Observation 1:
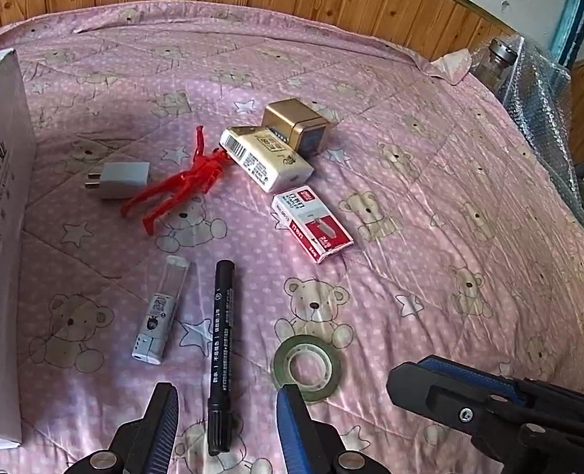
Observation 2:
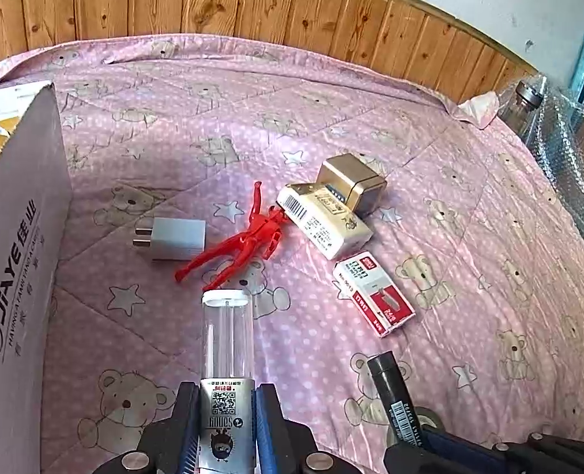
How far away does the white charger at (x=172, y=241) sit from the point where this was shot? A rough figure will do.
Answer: around 26 centimeters
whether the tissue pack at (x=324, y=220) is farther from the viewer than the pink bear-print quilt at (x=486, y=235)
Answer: no
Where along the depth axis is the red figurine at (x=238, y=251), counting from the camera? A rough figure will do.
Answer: around 29 centimeters
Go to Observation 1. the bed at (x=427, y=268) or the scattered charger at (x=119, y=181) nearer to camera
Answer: the scattered charger
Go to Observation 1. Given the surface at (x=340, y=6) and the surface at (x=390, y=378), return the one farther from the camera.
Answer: the surface at (x=340, y=6)
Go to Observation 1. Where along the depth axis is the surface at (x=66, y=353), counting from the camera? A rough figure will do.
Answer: around 19 centimeters
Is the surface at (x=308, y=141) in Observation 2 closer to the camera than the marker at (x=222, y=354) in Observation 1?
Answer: no
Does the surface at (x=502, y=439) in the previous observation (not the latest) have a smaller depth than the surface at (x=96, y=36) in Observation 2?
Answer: yes
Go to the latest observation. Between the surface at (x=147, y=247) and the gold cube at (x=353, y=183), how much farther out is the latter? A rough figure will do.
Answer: around 6 centimeters
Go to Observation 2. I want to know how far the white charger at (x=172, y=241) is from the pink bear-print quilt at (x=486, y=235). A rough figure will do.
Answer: around 39 centimeters
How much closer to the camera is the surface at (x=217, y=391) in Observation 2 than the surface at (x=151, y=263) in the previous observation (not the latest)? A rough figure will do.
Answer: 14 centimeters
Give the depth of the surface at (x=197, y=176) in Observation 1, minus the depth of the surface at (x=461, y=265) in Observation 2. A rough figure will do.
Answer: -6 centimeters
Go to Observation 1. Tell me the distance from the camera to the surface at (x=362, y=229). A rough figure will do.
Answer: around 33 centimeters
